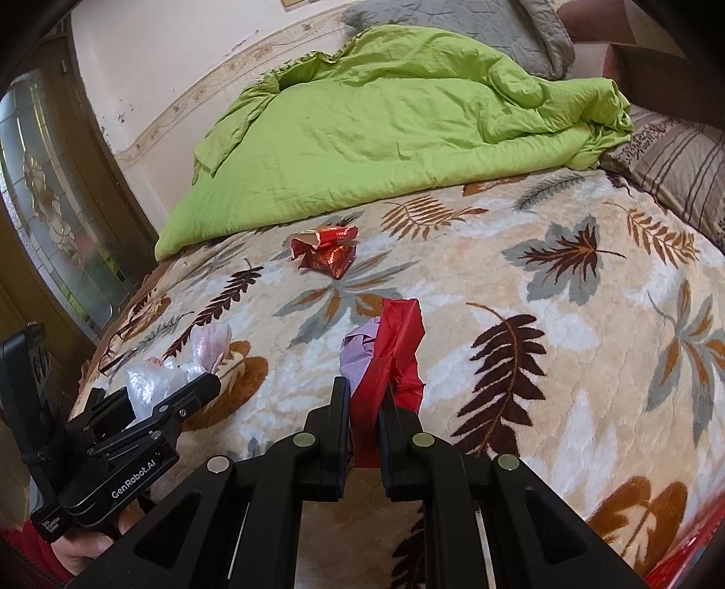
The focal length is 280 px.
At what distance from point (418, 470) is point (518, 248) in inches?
11.09

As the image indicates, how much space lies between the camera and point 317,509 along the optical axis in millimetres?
144

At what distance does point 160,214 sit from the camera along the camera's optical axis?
3.324ft

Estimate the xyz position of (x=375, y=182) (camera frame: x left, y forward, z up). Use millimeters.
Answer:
(-33, 468, 239)

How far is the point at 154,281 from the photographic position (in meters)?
0.641

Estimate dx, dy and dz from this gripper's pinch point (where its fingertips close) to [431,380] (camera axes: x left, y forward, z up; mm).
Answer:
(-52, 62, -11)

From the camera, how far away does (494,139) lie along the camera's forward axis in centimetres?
43.5

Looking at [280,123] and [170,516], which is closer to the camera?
[170,516]

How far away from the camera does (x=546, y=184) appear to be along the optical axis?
0.354m

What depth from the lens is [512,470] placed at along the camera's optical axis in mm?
56

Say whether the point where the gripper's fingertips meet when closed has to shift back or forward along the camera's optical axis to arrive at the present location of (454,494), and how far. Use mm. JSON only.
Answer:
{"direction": "back", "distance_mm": 78}

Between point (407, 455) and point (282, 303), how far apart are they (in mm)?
290

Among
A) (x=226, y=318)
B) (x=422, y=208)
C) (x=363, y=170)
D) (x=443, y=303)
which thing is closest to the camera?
(x=443, y=303)

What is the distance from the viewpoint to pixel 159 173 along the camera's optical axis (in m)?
0.891

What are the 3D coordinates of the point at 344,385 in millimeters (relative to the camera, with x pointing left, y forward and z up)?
(5, 109, -29)

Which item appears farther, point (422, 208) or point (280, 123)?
point (280, 123)

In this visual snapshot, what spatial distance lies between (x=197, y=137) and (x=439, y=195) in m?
0.983

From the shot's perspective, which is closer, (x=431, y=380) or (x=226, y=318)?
(x=431, y=380)

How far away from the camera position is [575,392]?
137mm

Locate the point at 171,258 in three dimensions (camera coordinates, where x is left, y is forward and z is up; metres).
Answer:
(0.578, 0.716, 0.171)

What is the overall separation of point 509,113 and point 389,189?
0.317 metres

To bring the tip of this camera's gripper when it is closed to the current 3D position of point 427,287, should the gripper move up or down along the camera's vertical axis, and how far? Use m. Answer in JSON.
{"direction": "up", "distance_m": 0.062}

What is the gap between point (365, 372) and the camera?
0.358 feet

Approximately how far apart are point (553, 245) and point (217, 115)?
1104mm

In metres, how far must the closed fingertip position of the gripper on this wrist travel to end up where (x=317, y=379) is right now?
0.105

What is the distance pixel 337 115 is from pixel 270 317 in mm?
500

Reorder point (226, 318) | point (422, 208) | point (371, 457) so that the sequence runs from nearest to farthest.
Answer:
1. point (371, 457)
2. point (226, 318)
3. point (422, 208)
